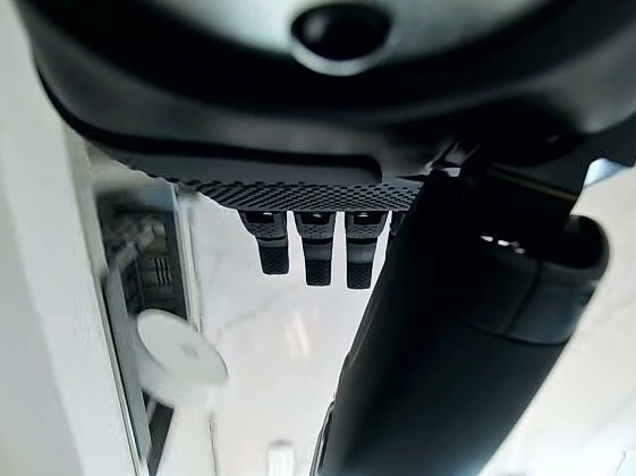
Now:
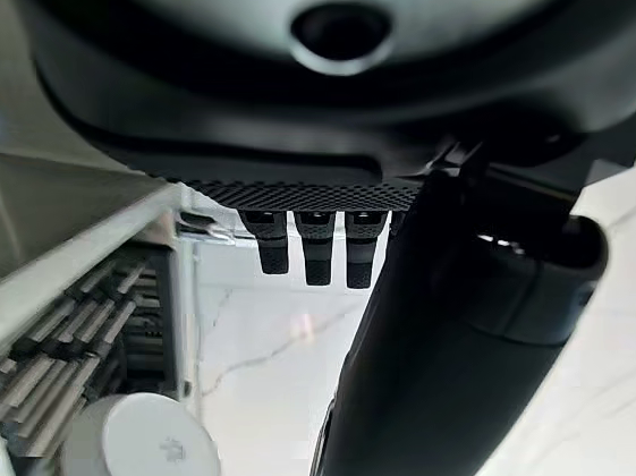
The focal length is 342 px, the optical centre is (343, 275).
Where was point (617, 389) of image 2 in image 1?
hidden
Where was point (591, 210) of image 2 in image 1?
hidden
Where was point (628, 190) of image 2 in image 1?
hidden
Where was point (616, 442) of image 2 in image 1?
[572, 353]
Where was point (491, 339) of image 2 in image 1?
on the gripper
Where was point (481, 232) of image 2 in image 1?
on the gripper
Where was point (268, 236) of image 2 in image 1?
on the gripper
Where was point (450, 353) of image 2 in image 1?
on the gripper
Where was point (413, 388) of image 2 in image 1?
on the gripper
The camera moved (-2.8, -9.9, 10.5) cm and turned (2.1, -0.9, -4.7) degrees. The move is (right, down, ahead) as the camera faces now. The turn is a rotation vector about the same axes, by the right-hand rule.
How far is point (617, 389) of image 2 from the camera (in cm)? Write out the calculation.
Same point in image 1: hidden, so can't triangulate
Estimated depth ≈ 75.0 cm
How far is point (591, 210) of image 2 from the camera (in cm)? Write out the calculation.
Same point in image 1: hidden, so can't triangulate
Estimated depth ≈ 61.5 cm
